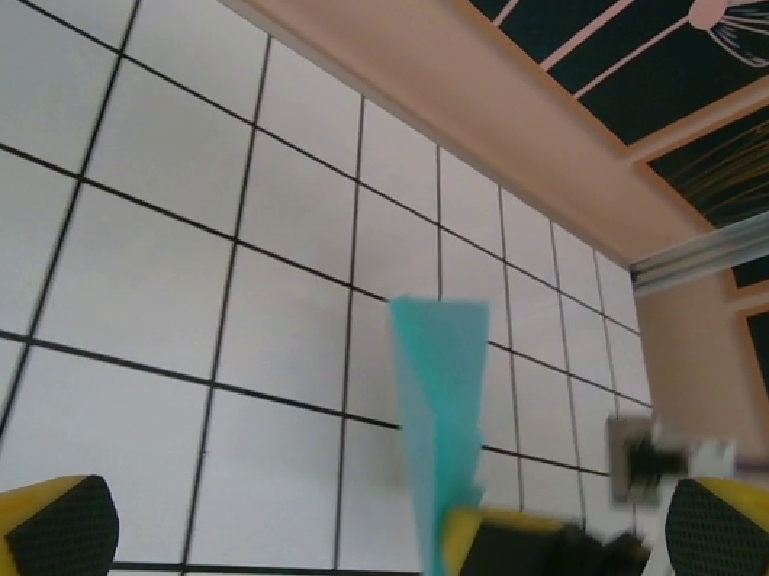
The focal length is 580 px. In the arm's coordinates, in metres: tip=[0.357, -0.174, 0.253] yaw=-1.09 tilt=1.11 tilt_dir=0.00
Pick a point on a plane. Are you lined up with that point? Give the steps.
Plane: pixel (444, 424)
Going straight down, the gripper lands at: (16, 547)
Error right in the picture ~ 0.181 m
Error up in the picture ~ 0.069 m
Picture right, in the arm's axes = (cos(yaw), sin(yaw)) = (cos(-1.09), sin(-1.09)) = (0.462, -0.887)
Picture up, in the arm's axes = (-sin(yaw), cos(yaw)) = (0.887, 0.462)
Move = error right * picture right + error up * picture up = 0.181 * (0.462, -0.887) + 0.069 * (0.887, 0.462) = (0.145, -0.129) m
Target = tip + move = (0.357, -0.174) + (0.145, -0.129) = (0.502, -0.303) m
Distance to move = sqrt(0.145**2 + (-0.129)**2) = 0.194 m
Lined up (within 0.02 m)? 0.194 >= 0.02, so no
